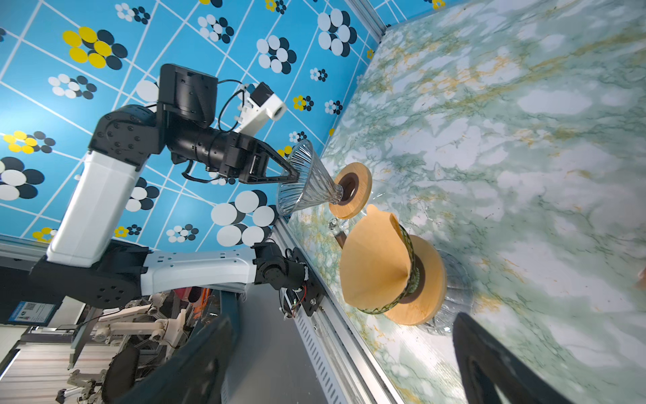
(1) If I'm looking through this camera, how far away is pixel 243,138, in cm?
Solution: Approximately 32.8 centimeters.
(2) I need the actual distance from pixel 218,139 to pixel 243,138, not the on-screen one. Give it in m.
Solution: Approximately 0.054 meters.
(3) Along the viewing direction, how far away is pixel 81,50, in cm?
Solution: Approximately 50.2 centimeters.
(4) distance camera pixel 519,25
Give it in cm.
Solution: Approximately 40.7 centimeters.
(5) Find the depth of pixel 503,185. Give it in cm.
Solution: Approximately 33.4 centimeters.
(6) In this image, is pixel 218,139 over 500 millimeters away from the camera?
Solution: No.
